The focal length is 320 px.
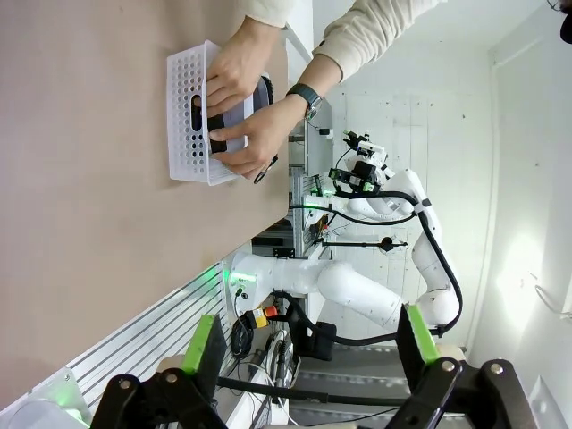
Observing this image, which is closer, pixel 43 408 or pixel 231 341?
pixel 43 408

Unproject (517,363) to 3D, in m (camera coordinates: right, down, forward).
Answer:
(2.115, 1.312, 2.206)

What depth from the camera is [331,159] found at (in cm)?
266.2

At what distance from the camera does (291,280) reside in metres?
0.993

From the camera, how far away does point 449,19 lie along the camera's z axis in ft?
7.286

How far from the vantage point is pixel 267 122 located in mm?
455

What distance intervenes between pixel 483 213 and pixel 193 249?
3.432m

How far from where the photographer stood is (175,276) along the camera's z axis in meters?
0.497

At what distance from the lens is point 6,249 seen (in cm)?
21.6

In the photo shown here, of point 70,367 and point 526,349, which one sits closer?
point 70,367

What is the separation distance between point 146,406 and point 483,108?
3.655 meters

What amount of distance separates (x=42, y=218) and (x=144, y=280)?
18.9 cm

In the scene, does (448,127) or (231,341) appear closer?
(231,341)

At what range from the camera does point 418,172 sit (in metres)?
3.237

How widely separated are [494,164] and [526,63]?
47.28 inches

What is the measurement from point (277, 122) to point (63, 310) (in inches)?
14.81

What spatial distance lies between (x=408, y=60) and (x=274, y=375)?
3180mm

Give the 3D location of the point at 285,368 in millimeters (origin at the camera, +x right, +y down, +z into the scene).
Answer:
(-2, 611, 1234)

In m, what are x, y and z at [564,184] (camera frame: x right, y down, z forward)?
(2.018, -0.254, 1.715)

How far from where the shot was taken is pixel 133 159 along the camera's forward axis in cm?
39.1

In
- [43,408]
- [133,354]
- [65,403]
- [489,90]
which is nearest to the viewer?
[43,408]

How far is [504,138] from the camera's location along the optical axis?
2.668m

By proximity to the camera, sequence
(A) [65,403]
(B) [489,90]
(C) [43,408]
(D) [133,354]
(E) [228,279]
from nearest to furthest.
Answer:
(C) [43,408] → (A) [65,403] → (D) [133,354] → (E) [228,279] → (B) [489,90]
